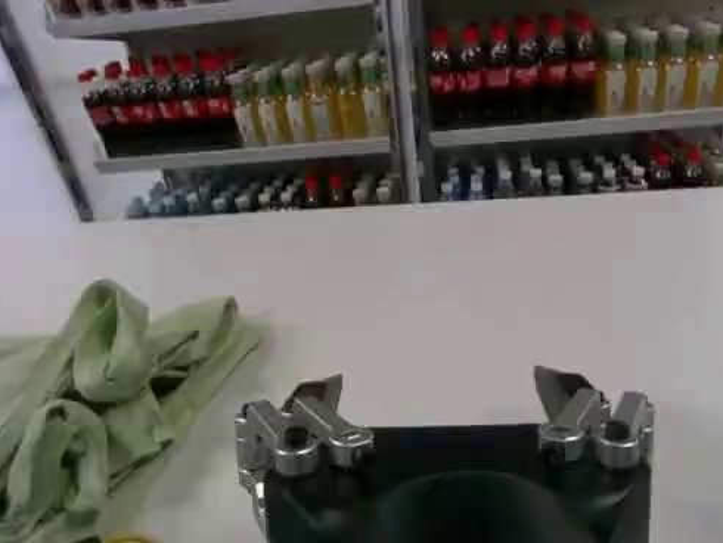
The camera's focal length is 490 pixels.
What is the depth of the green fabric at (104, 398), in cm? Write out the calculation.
Physical size: about 14.0 cm
Endpoints: (104, 281), (104, 506)
Size in pixels = 506 - 281 = 225 px
Distance from the camera = focal length * physical size / size in pixels = 490 * 14.0 / 225 = 30.5 cm
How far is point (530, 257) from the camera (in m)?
0.49
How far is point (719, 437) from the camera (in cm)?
27.6
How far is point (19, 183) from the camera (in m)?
2.12
